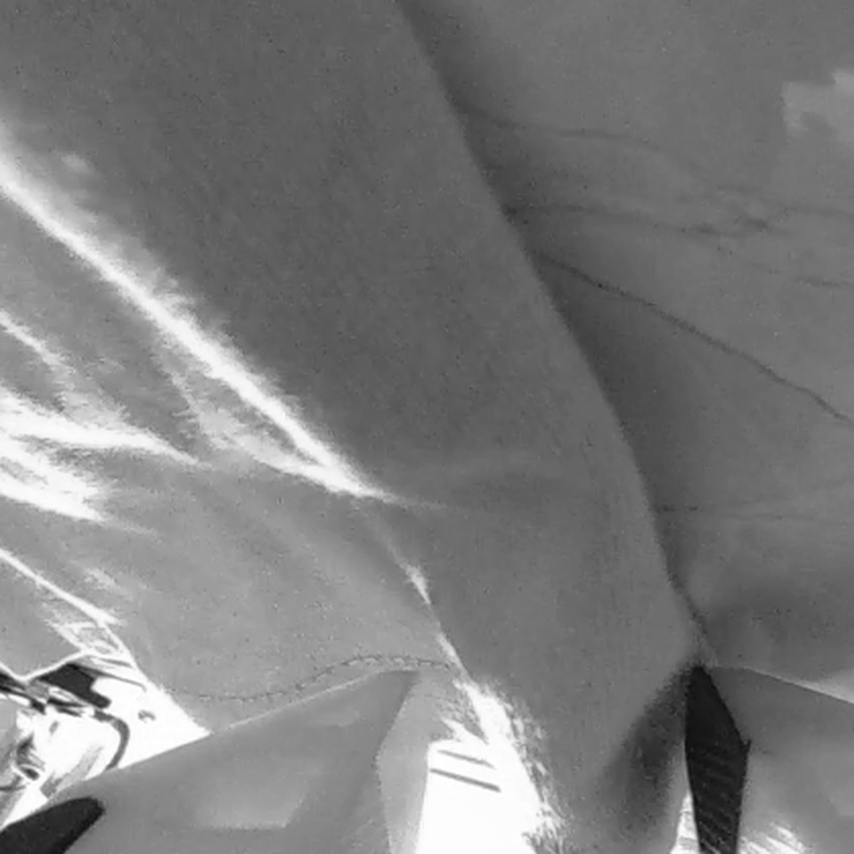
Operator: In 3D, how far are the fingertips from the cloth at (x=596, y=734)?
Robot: ~0.9 cm
